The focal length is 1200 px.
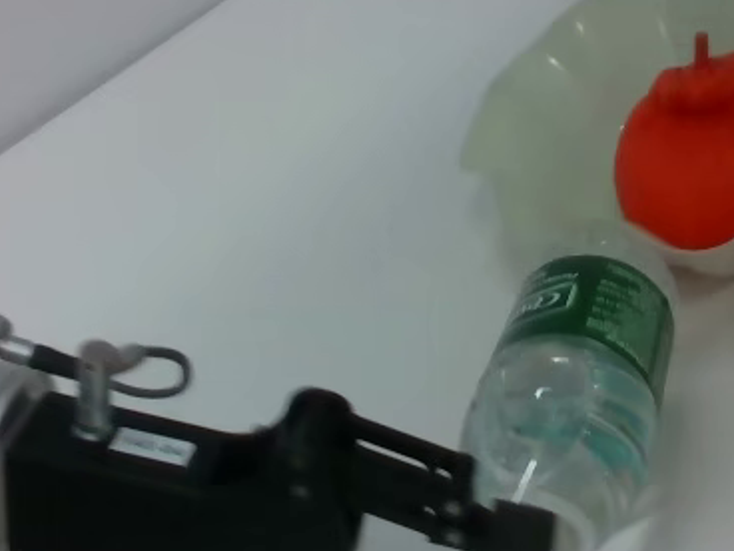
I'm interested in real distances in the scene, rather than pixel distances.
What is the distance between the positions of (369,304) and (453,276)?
0.142 ft

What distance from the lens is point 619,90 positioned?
0.58 meters

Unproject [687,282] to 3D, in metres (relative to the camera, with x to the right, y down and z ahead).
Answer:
(0.132, 0.003, 0.495)

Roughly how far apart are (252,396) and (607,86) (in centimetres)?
22.4

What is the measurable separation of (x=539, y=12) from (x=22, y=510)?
503 millimetres

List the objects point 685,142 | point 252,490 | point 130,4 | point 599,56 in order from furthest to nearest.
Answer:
point 130,4
point 599,56
point 685,142
point 252,490

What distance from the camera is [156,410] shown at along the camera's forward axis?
23.01 inches

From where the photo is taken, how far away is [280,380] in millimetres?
562

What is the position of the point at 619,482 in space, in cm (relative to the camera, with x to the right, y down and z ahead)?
(7.6, 6.3, 36.2)

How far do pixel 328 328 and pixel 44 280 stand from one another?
0.24 m

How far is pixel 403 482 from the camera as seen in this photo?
334 millimetres

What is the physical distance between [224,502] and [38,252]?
48.1 centimetres

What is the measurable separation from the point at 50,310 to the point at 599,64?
1.118 ft

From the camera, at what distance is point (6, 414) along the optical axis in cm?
33.6

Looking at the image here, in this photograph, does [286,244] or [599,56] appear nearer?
[599,56]

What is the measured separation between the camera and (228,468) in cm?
33.3

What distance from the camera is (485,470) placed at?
1.182ft

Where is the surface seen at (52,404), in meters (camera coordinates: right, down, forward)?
(-0.089, 0.037, 0.345)

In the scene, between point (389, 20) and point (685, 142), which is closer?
point (685, 142)

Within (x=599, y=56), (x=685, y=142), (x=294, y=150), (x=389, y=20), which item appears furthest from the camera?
(x=389, y=20)

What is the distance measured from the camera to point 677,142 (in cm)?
47.6

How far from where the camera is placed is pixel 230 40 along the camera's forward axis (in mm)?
916

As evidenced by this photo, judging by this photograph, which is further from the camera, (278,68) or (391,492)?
(278,68)
